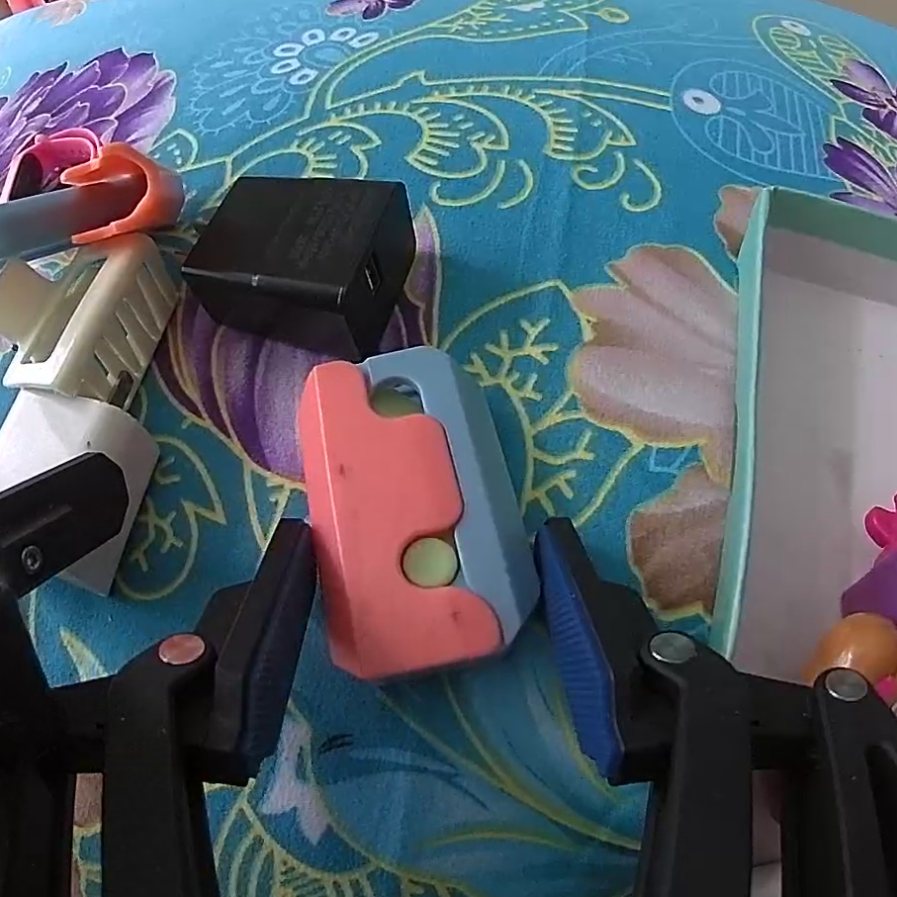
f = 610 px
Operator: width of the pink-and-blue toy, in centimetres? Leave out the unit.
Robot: 4.0
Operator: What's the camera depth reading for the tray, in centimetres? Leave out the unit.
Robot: 10.6
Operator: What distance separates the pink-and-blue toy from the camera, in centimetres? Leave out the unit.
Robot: 11.1
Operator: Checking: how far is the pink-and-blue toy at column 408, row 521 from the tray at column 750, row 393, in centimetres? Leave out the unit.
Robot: 7.1
